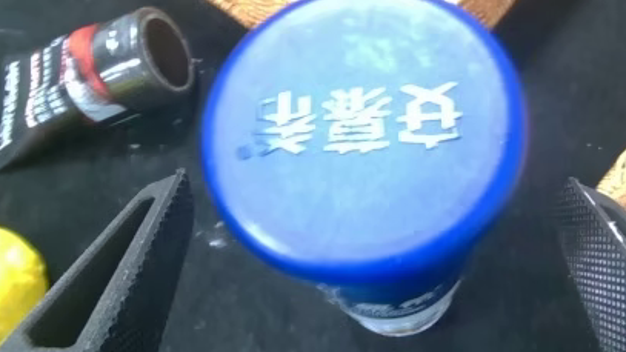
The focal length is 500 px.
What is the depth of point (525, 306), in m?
0.227
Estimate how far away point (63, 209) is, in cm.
27.7
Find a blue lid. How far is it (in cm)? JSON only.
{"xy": [365, 112], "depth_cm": 7.4}
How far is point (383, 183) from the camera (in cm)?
7.0
